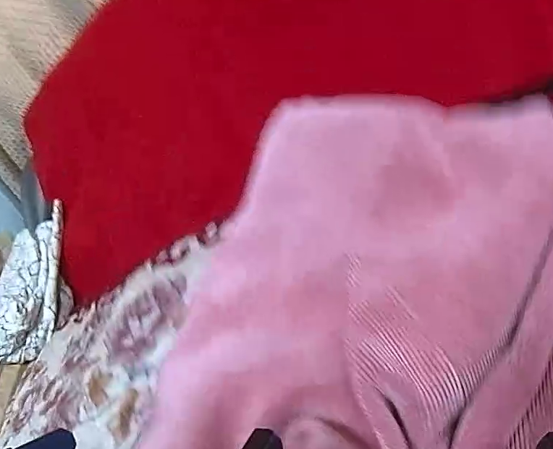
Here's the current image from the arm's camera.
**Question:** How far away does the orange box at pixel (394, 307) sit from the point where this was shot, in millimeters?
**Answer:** I can't answer that: there isn't an orange box in the photo.

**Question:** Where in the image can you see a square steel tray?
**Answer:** I can't see the square steel tray here.

